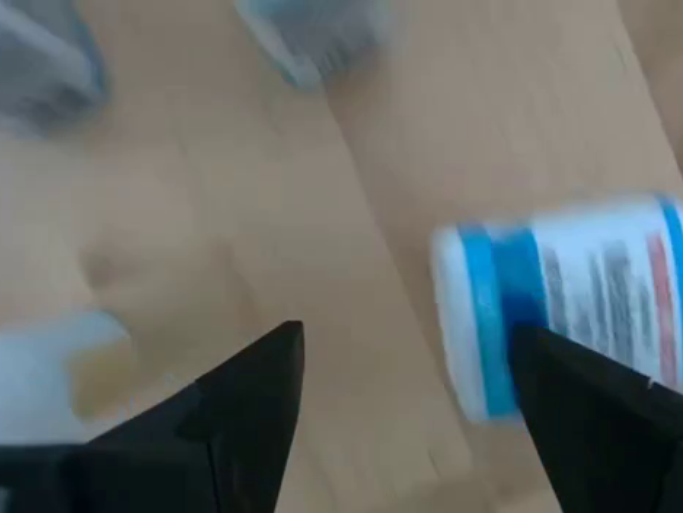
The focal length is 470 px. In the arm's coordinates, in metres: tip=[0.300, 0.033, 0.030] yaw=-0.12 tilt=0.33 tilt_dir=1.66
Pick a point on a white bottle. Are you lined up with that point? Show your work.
White bottle: pixel (667, 283)
Going straight down, the gripper lands at: (415, 316)
Gap right in the image ≈ 0.056 m
Gap up in the image ≈ 0.015 m
Image right, in the arm's axes = (cos(yaw), sin(yaw)) = (cos(-0.12), sin(-0.12)) = (0.993, -0.120)
Image up, in the arm's axes = (-sin(yaw), cos(yaw)) = (0.120, 0.993)
Move = gap right × image right + gap up × image up = 0.056 × (0.993, -0.120) + 0.015 × (0.120, 0.993) = (0.057, 0.008) m
Target = tip + move = (0.300, 0.033) + (0.057, 0.008) = (0.357, 0.041) m
Distance to move = √(0.057² + 0.008²) = 0.058 m
Lined up (within 0.02 m)? 0.058 ≥ 0.02, so no
